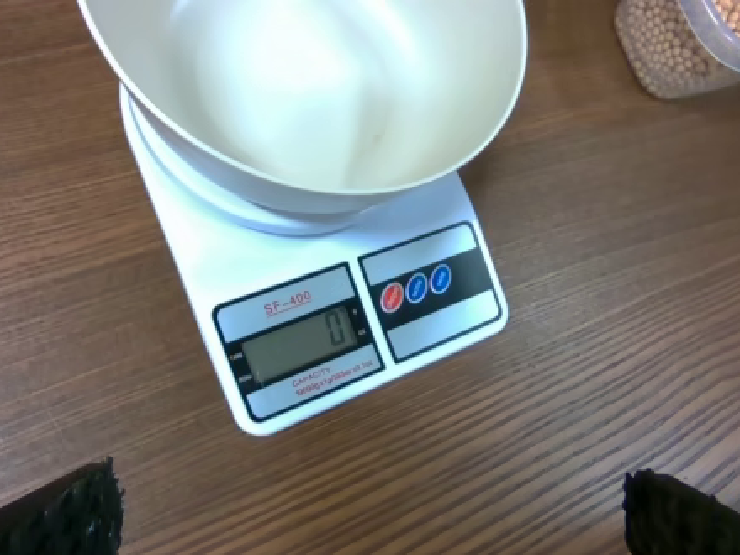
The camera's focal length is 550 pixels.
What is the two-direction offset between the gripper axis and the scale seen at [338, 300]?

left: 2.2 cm and down: 4.1 cm

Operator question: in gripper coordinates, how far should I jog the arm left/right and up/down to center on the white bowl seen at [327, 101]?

left: 2.8 cm and up: 4.4 cm

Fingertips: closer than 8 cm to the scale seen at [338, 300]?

no

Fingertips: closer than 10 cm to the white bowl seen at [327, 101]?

no

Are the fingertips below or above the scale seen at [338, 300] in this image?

below

